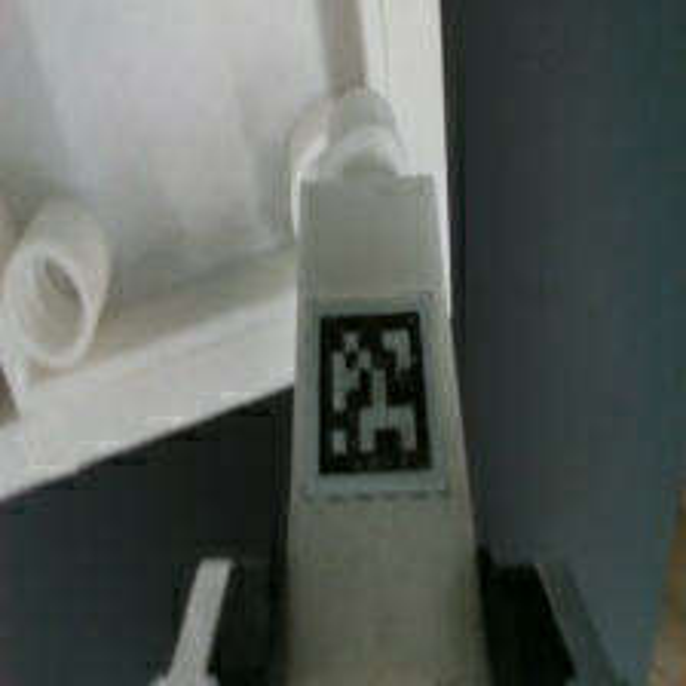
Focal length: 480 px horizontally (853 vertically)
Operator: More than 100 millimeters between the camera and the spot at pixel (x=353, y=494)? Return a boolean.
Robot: False
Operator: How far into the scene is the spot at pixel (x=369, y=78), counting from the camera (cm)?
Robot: Close to 18.1 centimeters.
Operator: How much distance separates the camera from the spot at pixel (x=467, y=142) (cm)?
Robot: The spot at pixel (x=467, y=142) sits about 22.5 centimeters away.
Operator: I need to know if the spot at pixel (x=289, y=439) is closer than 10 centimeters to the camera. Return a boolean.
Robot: False
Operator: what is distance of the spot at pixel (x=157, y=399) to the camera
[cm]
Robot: It's roughly 21.1 centimeters from the lens.
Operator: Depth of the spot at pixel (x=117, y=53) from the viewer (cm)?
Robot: That's 19.1 centimeters.
